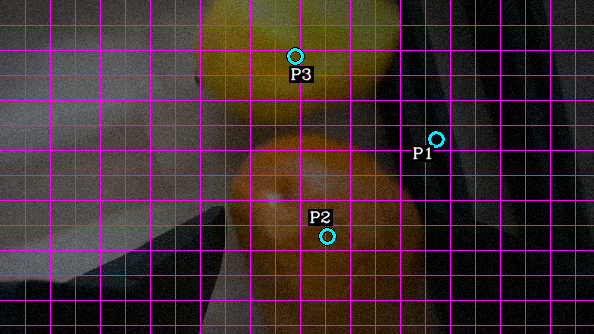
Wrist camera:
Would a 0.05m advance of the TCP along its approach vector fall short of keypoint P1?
no
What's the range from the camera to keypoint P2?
I'd estimate 0.084m.
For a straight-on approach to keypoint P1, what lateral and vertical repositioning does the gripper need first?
Jog 0.048m to the right and 0.021m up.
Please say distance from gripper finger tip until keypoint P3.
Approximately 0.057m.
